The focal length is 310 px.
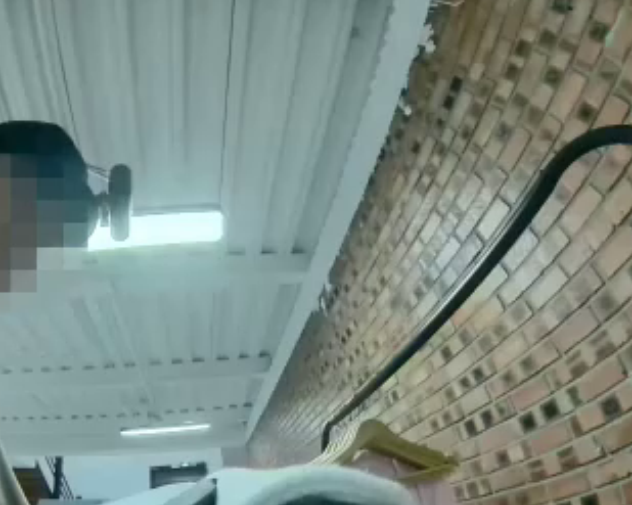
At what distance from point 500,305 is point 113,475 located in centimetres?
555.9

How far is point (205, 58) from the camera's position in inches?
51.80

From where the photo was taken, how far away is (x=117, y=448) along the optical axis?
2950 millimetres

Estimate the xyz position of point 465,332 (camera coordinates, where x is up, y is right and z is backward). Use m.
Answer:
(-0.220, 0.461, -0.935)

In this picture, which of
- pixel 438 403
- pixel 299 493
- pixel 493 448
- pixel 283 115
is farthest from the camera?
pixel 283 115

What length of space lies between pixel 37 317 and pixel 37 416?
7.450ft

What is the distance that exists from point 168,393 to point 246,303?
167.6cm

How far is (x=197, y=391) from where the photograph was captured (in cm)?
311.3

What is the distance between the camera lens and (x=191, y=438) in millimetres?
3426

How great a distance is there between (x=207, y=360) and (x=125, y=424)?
1645 millimetres

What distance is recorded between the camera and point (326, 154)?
1846mm

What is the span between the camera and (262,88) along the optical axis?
150.0 centimetres

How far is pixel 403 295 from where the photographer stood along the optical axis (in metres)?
1.22

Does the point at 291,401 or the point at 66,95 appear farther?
the point at 291,401

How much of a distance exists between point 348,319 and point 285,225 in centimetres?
80.4

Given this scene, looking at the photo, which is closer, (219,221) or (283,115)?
(219,221)

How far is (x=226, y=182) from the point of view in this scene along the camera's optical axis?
174.5 centimetres

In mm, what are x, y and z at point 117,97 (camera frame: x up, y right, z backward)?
(790, -861, -1246)

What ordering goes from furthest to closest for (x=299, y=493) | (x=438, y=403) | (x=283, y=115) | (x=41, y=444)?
(x=41, y=444) → (x=283, y=115) → (x=438, y=403) → (x=299, y=493)

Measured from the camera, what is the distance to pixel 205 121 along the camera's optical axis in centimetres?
149.3

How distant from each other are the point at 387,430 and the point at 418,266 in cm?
62.6

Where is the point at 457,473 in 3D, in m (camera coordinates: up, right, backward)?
(-0.650, 0.494, -0.835)

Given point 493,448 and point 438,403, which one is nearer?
point 493,448
